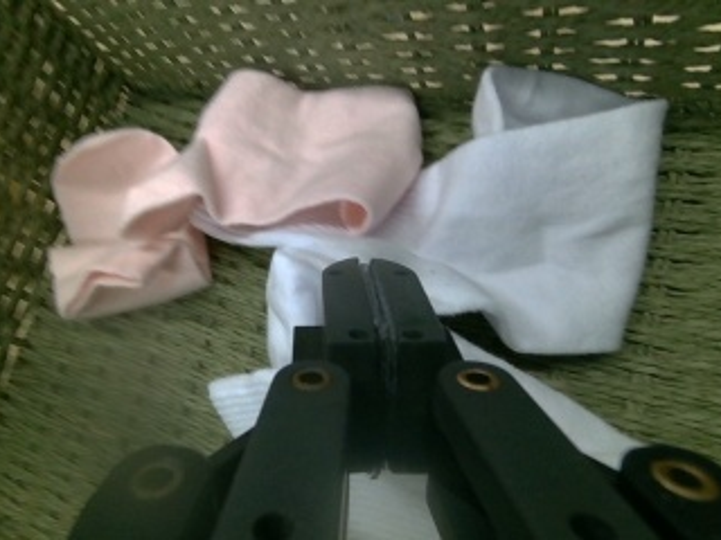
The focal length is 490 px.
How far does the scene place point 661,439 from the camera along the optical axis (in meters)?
0.17

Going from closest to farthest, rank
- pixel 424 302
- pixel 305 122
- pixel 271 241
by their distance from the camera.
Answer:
pixel 424 302, pixel 271 241, pixel 305 122

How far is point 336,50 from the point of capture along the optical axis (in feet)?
0.69

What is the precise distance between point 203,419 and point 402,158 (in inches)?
5.60

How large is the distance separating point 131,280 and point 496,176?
0.499ft

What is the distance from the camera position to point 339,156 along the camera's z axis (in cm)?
19.9

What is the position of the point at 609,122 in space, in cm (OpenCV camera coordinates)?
(8.0, -4.8, 16.5)

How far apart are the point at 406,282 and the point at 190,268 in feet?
0.45

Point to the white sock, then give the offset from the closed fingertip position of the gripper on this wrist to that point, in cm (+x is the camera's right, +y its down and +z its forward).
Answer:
[566, 192], offset (6.9, -3.2, 5.8)

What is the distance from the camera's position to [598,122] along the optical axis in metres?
0.17

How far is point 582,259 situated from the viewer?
172 millimetres

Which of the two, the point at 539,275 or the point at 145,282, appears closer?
the point at 539,275

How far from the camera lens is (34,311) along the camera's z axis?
25.8 cm

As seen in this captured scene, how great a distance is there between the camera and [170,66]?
258 millimetres

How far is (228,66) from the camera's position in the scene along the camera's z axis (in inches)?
9.67

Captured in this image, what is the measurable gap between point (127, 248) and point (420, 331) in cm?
17.1

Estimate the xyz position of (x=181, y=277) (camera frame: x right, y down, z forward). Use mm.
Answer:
(-82, 4, 219)

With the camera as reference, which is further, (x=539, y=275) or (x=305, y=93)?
(x=305, y=93)
